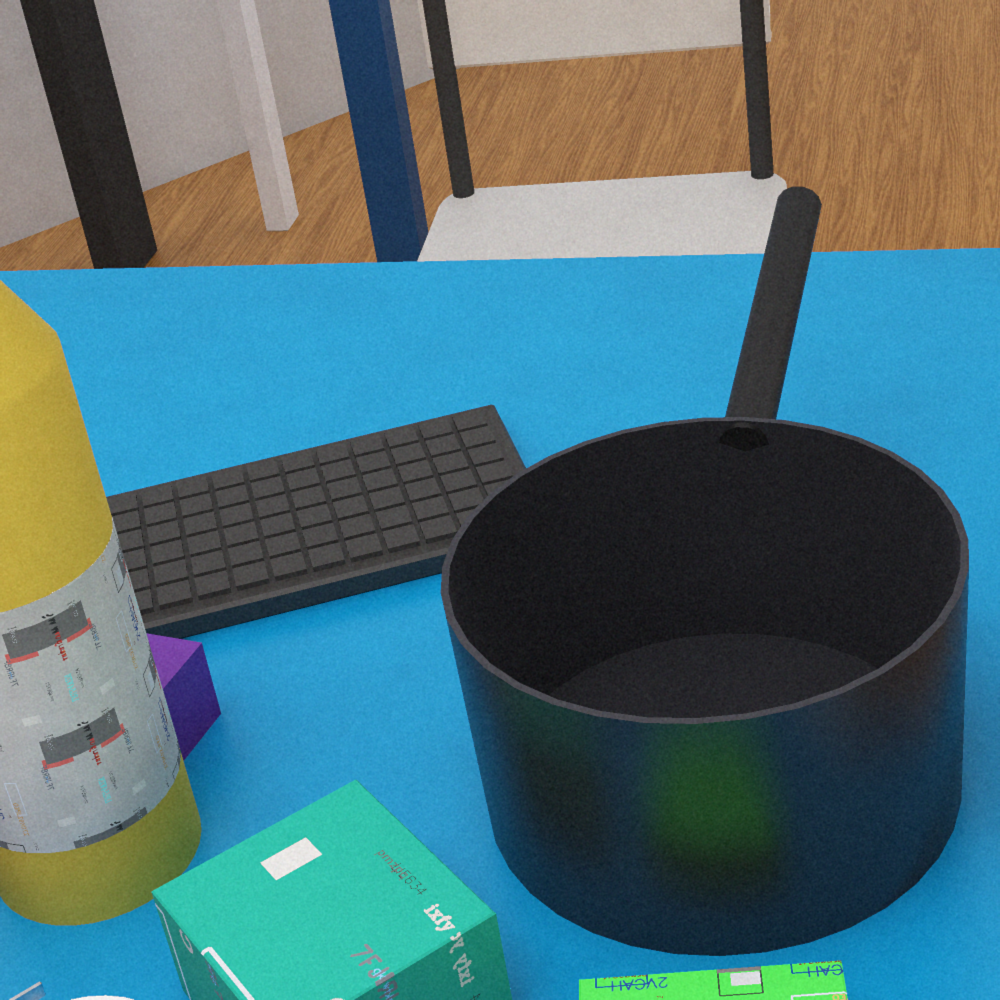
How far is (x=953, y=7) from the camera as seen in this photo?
405.7 cm

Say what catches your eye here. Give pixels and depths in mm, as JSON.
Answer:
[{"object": "pot", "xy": [712, 624], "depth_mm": 862}]

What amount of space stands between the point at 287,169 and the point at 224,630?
270.8 centimetres

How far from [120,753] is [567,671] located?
0.210m

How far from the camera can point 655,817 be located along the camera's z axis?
26.51 inches

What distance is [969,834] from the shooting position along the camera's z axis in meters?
0.744

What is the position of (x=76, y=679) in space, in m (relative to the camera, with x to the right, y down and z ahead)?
(-0.158, 0.067, 0.711)

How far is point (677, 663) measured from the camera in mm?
851

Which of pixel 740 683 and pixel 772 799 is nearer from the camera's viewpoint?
pixel 772 799

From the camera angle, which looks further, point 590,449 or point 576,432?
point 576,432

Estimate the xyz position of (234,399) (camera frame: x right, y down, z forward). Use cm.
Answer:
(-15.6, -5.9, 111.9)

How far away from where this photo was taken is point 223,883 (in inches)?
27.50

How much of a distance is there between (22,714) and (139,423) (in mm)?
421

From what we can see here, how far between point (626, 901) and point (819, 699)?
117 mm

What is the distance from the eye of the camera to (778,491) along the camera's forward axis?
816 millimetres

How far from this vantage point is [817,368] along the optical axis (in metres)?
1.059

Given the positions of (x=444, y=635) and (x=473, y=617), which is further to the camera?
(x=444, y=635)

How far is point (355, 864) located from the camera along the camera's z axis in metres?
0.698
